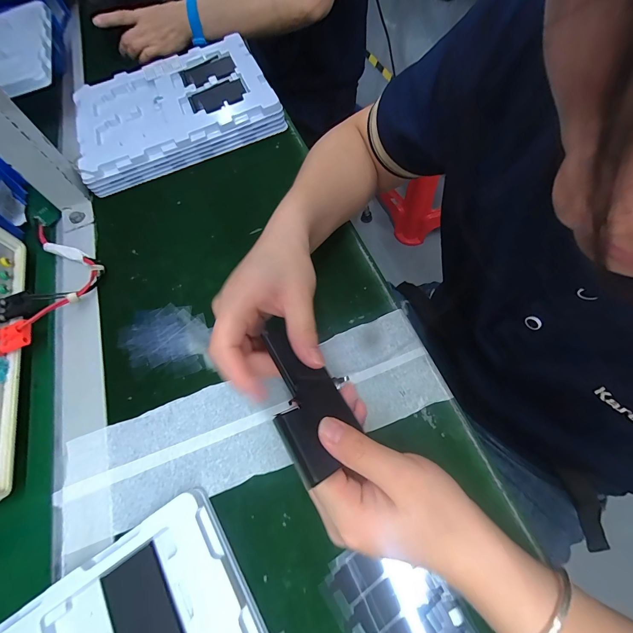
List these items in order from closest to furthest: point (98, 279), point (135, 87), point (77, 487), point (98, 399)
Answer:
point (77, 487)
point (98, 399)
point (98, 279)
point (135, 87)

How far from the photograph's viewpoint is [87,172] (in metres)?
0.396

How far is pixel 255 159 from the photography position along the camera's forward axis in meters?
0.428

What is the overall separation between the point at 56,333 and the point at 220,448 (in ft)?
0.775

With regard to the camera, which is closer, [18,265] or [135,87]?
[18,265]

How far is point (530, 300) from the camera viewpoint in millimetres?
242

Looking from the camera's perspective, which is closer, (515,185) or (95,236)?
(515,185)

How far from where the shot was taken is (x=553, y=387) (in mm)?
243

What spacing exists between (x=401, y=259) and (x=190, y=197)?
0.960m

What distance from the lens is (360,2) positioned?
2.144ft

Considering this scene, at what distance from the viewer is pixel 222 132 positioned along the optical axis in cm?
41.1

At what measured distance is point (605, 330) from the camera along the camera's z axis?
7.81 inches

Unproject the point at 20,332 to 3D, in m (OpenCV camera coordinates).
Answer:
(-0.284, 0.016, 0.299)

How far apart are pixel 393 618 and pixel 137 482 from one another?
0.220m

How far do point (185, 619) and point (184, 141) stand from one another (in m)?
0.482

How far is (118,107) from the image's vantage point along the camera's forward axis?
1.492 feet

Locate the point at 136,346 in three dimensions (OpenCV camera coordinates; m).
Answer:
(-0.186, 0.031, 0.321)

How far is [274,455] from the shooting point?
0.865ft

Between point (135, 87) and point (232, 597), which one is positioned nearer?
point (232, 597)

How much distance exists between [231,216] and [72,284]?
205mm

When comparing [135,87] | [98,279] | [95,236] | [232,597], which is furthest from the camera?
[135,87]

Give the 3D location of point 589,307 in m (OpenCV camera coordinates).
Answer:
(0.179, -0.006, 0.204)

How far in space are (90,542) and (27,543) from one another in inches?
6.34
